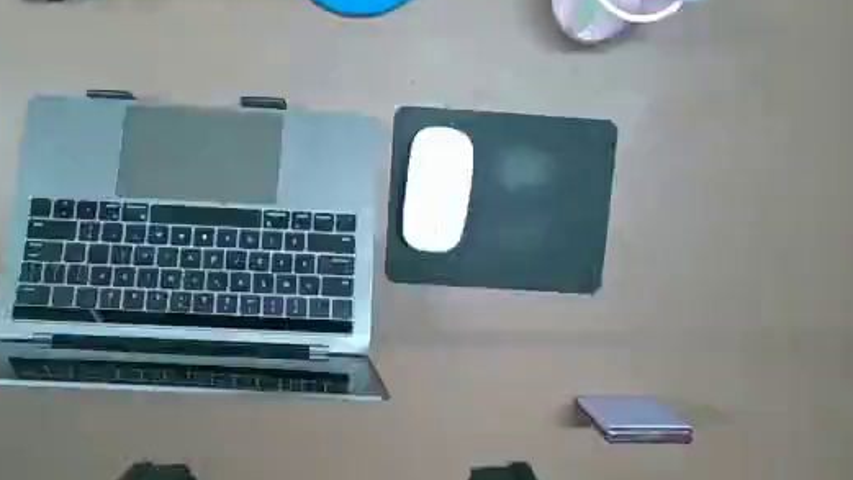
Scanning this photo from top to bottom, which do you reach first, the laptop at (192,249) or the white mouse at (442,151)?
the white mouse
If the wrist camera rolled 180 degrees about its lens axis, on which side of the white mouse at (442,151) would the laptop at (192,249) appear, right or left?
right
